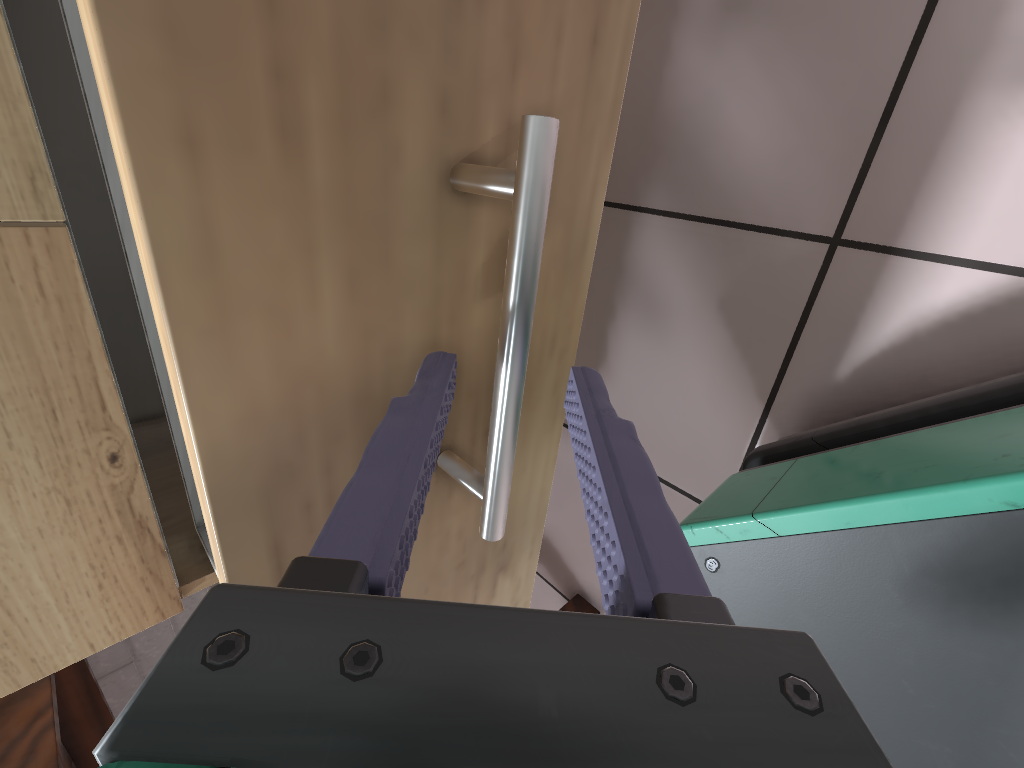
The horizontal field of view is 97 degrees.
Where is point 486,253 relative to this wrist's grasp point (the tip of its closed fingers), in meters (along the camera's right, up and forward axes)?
(-0.011, 0.054, 0.024)

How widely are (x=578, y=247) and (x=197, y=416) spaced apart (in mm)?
182

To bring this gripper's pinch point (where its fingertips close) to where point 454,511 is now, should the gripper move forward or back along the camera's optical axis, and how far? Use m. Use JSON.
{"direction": "forward", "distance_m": 0.079}

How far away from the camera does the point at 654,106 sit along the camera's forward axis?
0.480 metres

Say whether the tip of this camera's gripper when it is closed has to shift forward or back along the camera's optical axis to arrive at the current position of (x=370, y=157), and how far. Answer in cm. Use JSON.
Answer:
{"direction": "back", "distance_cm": 2.5}

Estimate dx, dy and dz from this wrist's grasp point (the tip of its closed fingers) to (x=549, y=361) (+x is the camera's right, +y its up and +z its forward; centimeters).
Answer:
(2.1, 1.1, 8.8)

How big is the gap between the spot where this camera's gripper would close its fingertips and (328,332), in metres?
0.067

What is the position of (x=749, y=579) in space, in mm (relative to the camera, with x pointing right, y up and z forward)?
(143, -118, 271)

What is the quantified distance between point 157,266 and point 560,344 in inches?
7.27

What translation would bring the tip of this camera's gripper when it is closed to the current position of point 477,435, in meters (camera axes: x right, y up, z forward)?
(-0.018, -0.029, 0.068)

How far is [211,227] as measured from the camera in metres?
0.121

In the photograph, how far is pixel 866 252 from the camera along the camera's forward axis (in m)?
0.384

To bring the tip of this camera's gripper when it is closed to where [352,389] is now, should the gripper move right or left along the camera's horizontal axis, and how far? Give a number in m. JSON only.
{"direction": "left", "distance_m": 0.061}

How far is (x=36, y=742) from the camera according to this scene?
0.507m

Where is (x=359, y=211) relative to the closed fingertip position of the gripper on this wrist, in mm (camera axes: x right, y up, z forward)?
(-50, 55, -21)

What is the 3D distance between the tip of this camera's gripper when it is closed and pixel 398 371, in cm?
4.9

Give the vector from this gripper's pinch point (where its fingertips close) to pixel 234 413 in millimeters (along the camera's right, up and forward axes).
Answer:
(-89, -11, -24)

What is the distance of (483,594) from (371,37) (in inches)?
11.87

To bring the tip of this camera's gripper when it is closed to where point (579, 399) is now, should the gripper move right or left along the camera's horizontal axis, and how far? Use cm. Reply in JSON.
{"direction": "right", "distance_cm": 2.1}

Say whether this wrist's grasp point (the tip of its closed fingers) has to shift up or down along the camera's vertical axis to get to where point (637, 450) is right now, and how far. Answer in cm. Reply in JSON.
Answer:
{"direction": "down", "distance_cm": 1.9}
